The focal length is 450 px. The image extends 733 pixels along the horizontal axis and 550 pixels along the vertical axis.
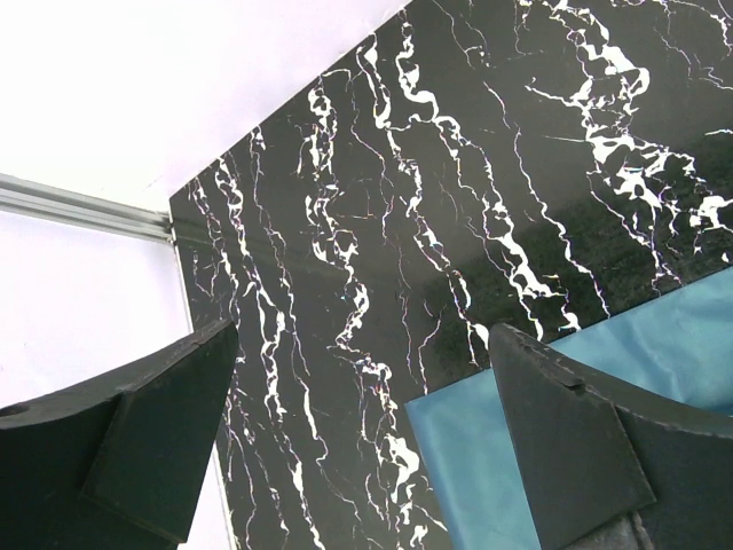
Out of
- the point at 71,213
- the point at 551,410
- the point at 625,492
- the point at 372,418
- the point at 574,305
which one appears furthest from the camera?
the point at 71,213

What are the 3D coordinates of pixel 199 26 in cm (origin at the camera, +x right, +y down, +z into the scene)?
(-15.4, -23.1, 40.4)

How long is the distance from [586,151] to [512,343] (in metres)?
0.28

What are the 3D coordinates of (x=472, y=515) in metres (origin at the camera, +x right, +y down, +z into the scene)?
(0.084, 0.191, 0.359)

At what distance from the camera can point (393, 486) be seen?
0.40m

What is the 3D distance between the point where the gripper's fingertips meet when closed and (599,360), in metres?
0.24

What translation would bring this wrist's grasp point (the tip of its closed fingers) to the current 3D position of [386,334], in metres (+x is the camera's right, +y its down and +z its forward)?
(0.019, 0.032, 0.272)

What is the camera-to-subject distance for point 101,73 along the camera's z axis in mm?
414

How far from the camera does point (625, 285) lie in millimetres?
322

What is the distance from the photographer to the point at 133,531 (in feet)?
0.29

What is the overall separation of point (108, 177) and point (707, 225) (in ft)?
2.01

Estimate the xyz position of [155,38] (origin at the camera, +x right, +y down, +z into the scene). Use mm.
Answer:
(-193, -218, 399)

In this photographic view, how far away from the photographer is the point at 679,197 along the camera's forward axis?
1.021 feet

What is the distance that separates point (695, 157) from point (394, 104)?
261mm

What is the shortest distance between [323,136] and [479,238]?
0.22m

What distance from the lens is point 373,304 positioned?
1.417 feet

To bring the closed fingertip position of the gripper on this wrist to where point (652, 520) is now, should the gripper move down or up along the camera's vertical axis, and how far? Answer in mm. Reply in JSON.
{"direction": "down", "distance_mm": 18}

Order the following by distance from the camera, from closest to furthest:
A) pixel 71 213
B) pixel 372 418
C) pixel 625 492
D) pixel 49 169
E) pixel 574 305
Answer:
pixel 625 492 < pixel 574 305 < pixel 372 418 < pixel 49 169 < pixel 71 213

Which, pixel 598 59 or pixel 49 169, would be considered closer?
pixel 598 59

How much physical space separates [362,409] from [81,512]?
36.5cm

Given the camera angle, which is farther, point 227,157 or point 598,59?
point 227,157

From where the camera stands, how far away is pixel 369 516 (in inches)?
16.05

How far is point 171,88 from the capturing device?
457 mm

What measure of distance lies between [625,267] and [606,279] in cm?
1.5

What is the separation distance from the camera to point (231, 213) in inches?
21.81

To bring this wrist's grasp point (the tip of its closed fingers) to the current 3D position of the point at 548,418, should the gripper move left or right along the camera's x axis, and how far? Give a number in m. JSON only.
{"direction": "right", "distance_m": 0.045}
